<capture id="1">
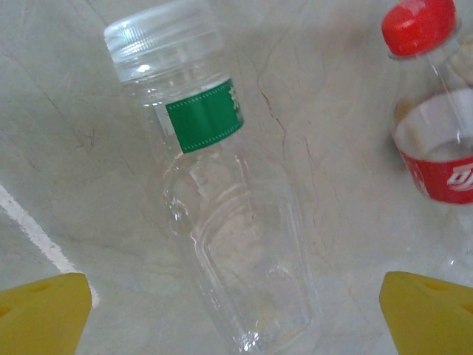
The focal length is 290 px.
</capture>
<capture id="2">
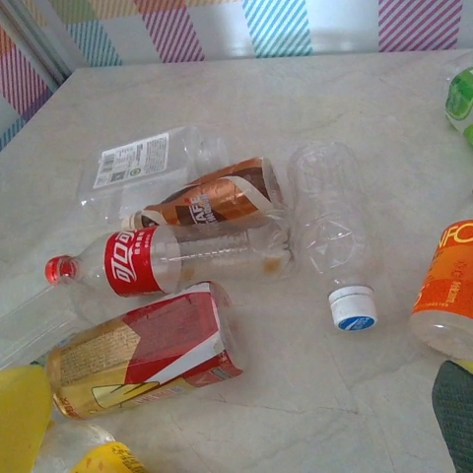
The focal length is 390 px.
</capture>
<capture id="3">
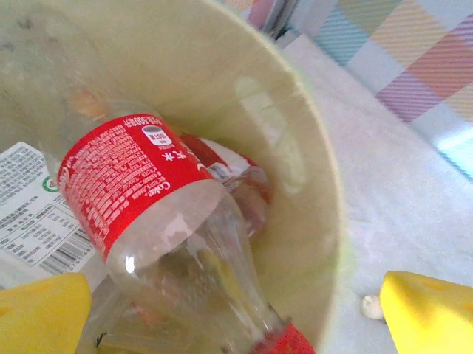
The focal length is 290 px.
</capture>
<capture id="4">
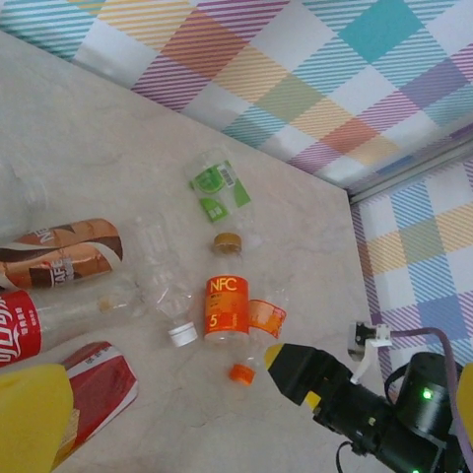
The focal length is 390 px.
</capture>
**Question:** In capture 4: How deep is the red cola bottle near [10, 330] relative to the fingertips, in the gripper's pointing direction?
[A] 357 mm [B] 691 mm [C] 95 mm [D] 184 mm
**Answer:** D

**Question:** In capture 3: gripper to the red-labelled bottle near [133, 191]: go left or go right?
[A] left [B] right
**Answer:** A

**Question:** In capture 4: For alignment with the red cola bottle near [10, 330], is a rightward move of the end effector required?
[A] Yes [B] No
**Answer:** B

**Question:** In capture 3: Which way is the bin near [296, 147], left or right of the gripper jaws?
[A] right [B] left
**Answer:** A

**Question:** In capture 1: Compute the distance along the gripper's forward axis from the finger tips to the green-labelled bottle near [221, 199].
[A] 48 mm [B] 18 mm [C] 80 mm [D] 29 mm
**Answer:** C

